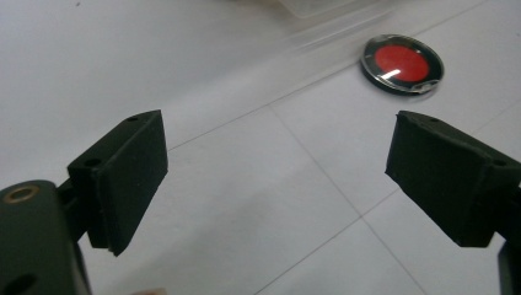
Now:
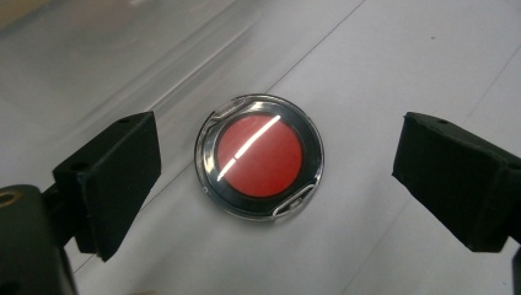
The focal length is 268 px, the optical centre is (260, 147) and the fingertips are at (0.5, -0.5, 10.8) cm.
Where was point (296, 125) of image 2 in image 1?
[423, 53]
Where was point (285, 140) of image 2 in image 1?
[416, 58]
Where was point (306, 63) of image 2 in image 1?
[425, 33]
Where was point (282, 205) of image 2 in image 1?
[417, 84]
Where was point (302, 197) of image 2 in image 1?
[431, 84]
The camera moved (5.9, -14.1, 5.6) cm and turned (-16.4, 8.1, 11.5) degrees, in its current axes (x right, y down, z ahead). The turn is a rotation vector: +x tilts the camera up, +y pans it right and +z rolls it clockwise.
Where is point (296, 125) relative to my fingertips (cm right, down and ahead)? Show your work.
Same point in image 1: (423, 53)
Lens distortion: small
Corrected for the turn = (423, 53) rotated by (16.4, -8.1, -11.5) degrees = (366, -66)
Disparity in y = -66 - 125 = -191 px
Pixels from centre = -66 - 147 = -213 px
Depth = (focal length · move down - pixels from centre · move ahead) / disparity = (268 · (-14.1) - (-213) · 5.6) / (-191) = (-3778.8 - (-1192.8)) / (-191) = -2586 / (-191) = 13.5 cm
Right of the camera = (x - centre x) · depth / focal length = (296 - 260) · 13.5 / 268 = 1.8 cm
Down from the camera = (y - centre y) · depth / focal length = (125 - 147) · 13.5 / 268 = -1.1 cm
From the fingertips = (right, down, depth) - fingertips = (1.8, -1.1, 13.5) - (0.5, -0.5, 10.8) = (1.3, -0.6, 2.7) cm
Would the fingertips close on that exact spot? no
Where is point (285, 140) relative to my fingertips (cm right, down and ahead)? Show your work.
Same point in image 1: (416, 58)
Lens distortion: small
Corrected for the turn = (416, 58) rotated by (16.4, -8.1, -11.5) degrees = (359, -59)
Disparity in y = -59 - 140 = -199 px
Pixels from centre = -59 - 147 = -206 px
Depth = (focal length · move down - pixels from centre · move ahead) / disparity = (268 · (-14.1) - (-206) · 5.6) / (-199) = (-3778.8 - (-1153.6)) / (-199) = -2625.2 / (-199) = 13.2 cm
Right of the camera = (x - centre x) · depth / focal length = (285 - 260) · 13.2 / 268 = 1.2 cm
Down from the camera = (y - centre y) · depth / focal length = (140 - 147) · 13.2 / 268 = -0.3 cm
From the fingertips = (right, down, depth) - fingertips = (1.2, -0.3, 13.2) - (0.5, -0.5, 10.8) = (0.7, 0.2, 2.4) cm
Would the fingertips close on that exact spot? no
